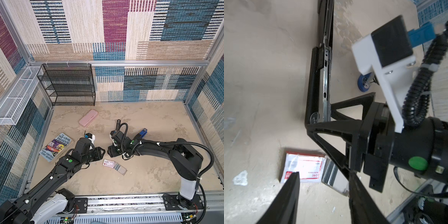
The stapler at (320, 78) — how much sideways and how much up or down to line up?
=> 0.2 cm to the left; 3.0 cm up
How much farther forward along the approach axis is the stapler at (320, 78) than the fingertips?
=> 15.1 cm
